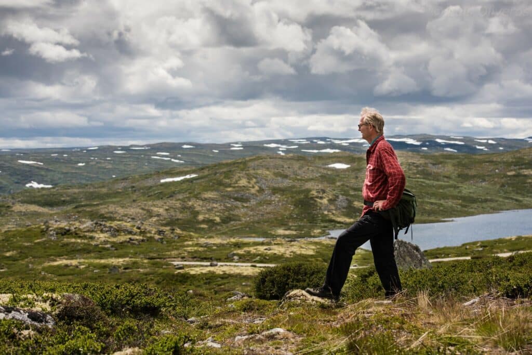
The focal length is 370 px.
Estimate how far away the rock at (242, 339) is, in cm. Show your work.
Opposite edges: (234, 338), (249, 338)
Actual size ~ 34.8 cm
Size in pixels = 249 - 234 = 15 px
Depth = focal length * actual size / size in pixels = 370 * 34.8 / 15 = 858.4 cm
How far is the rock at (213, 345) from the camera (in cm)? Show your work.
Opposite edges: (206, 344), (221, 346)
Actual size ~ 36.0 cm
Size in pixels = sqrt((221 - 206)**2 + (346 - 344)**2) = 15 px
Depth = focal length * actual size / size in pixels = 370 * 36.0 / 15 = 888.0 cm
